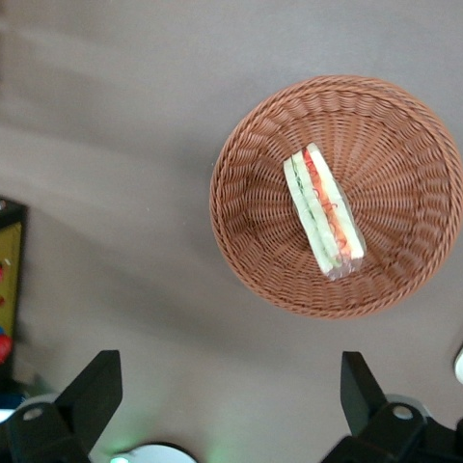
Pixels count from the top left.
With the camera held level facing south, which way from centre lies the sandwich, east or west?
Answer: west
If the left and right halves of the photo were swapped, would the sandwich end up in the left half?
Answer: yes
